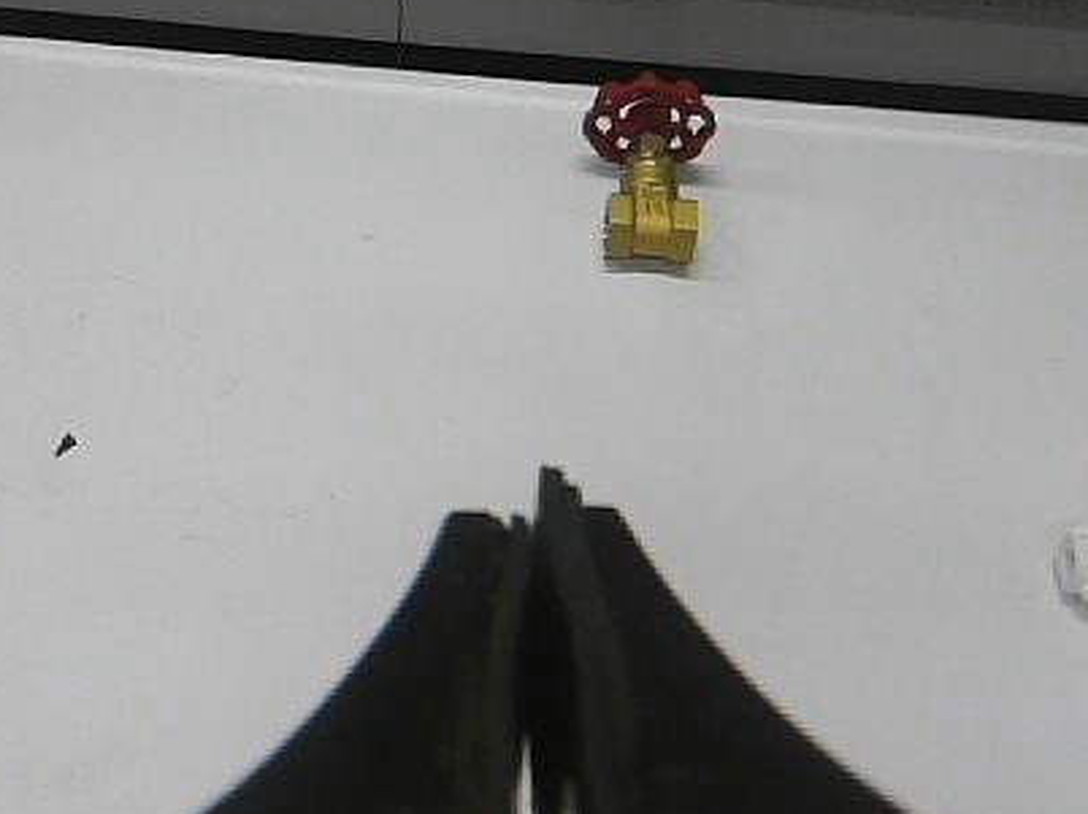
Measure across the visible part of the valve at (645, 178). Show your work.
Actual size ≈ 7.2 cm
Edges: (640, 255), (654, 74)
Apparent size = √((654 − 640)² + (255 − 74)²) = 182 px
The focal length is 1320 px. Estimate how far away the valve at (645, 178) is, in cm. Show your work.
Depth = focal length × actual size / apparent size = 1320 × 7.2 / 182 = 52.2 cm
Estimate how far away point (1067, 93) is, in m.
0.595
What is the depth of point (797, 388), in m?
0.465
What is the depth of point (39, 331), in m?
0.457
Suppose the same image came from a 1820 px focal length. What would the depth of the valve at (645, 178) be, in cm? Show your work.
Depth = focal length × actual size / apparent size = 1820 × 7.2 / 182 = 72.0 cm
